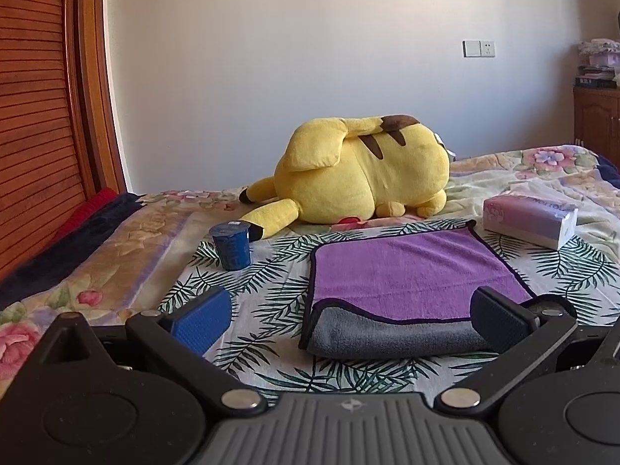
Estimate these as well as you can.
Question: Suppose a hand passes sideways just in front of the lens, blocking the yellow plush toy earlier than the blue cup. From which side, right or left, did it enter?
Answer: right

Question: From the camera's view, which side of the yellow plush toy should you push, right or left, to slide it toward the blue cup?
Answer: right

